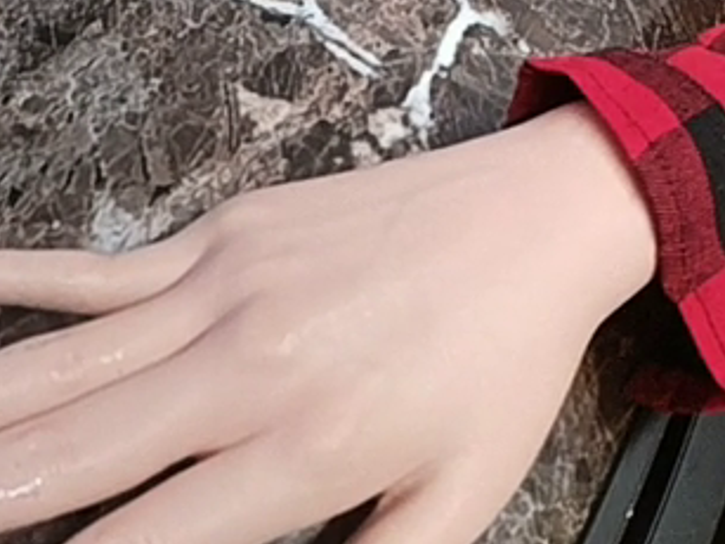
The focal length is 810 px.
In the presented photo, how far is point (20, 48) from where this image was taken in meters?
0.188

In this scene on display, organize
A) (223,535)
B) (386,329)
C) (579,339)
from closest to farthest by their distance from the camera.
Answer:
(223,535) < (386,329) < (579,339)

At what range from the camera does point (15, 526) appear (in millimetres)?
119

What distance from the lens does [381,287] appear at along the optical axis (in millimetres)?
155

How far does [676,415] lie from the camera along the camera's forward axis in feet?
0.699

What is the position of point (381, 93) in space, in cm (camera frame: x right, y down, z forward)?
(0.6, -4.9, 22.2)

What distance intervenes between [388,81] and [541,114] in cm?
5.0

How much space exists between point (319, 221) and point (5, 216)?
2.77 inches

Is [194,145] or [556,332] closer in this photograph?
[556,332]

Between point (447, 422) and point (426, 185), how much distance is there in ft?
0.169

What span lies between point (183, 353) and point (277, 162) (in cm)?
7.1

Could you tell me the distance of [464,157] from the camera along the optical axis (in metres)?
0.182

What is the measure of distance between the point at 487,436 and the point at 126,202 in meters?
0.095

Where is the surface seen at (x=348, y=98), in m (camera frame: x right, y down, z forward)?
(-0.003, -0.047, 0.217)

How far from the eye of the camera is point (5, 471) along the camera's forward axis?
0.389ft

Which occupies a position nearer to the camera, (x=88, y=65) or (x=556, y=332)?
(x=556, y=332)

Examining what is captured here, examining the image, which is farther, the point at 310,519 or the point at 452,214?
the point at 452,214

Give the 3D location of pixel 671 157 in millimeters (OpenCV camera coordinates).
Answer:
(74, -28, 184)

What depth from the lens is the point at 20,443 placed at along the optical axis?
0.404 ft

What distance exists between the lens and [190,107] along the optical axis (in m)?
0.198

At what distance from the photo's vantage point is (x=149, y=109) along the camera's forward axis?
0.193 m

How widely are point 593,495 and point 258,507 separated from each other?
3.81 inches

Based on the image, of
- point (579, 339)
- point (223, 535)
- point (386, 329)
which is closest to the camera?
point (223, 535)
